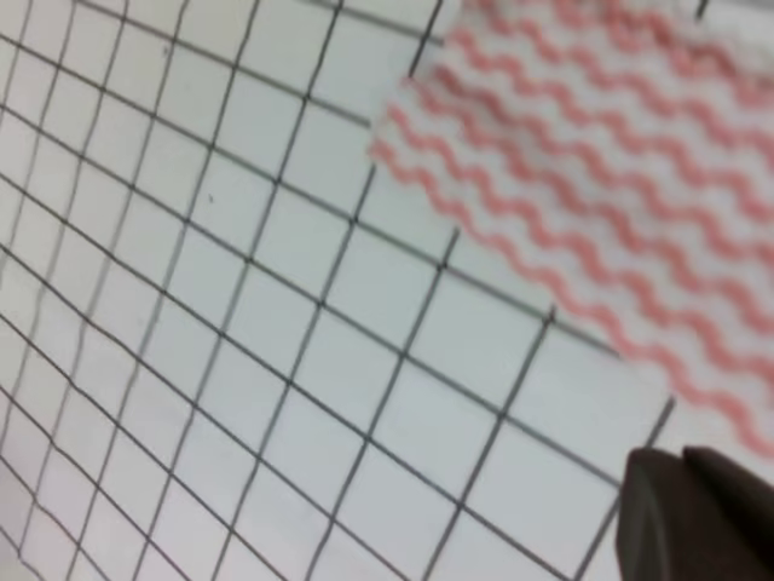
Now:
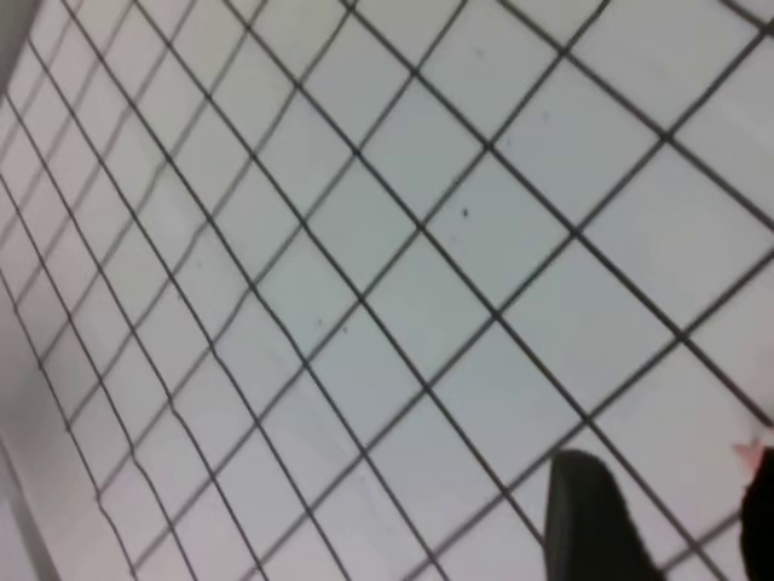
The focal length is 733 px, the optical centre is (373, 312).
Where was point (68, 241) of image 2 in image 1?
out of view
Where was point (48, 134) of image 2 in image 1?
out of view
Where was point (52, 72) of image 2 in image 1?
out of view
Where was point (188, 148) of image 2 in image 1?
out of view
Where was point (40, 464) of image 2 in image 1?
out of view
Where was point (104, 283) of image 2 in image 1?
out of view
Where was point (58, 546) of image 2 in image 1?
out of view
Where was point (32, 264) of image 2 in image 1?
out of view
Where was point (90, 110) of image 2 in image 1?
out of view
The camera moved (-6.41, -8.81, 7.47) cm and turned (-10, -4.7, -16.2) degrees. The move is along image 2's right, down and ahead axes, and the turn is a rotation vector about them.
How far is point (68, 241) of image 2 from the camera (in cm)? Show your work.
Match in image 1: out of view, so can't triangulate
Estimated depth ≈ 39.8 cm
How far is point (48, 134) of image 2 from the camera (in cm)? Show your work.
Match in image 1: out of view, so can't triangulate
Estimated depth ≈ 41.0 cm
